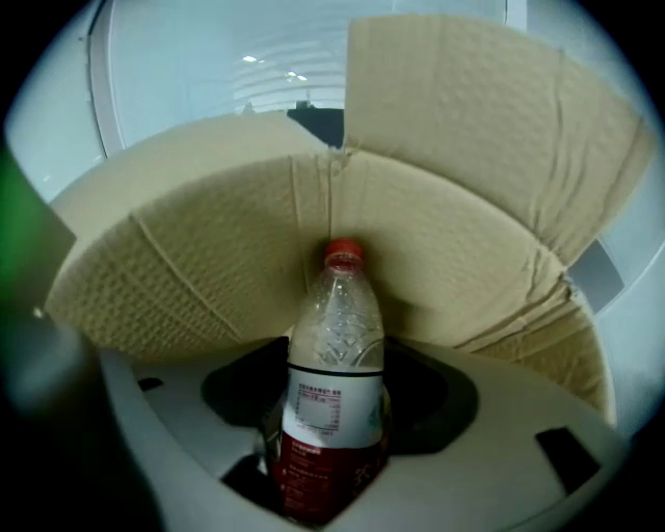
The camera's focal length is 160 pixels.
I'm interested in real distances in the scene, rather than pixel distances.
From the spot at [464, 277] to the spot at [315, 164] it is 12.9cm.
The image puts the spot at [394, 134] at a depth of 7.0cm.
The range from the camera to the spot at [302, 388] is 7.2cm.
The distance from the camera to the spot at [464, 277] is 8.4cm.
Of the spot at [445, 157] and the spot at [315, 164], nearest the camera position is the spot at [445, 157].
The camera sees the spot at [340, 313] at a depth of 9.1cm.
The distance between the lens and the spot at [405, 321] is 13.7cm.
